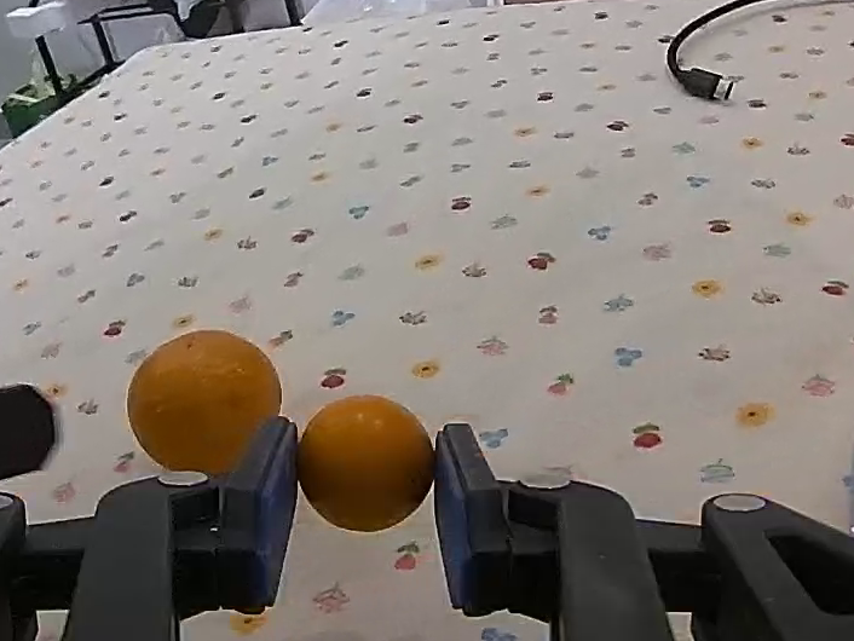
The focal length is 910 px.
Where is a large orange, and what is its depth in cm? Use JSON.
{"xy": [201, 394], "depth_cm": 21.2}
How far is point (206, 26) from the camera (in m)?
1.944
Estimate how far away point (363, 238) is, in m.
0.310
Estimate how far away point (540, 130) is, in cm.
35.1
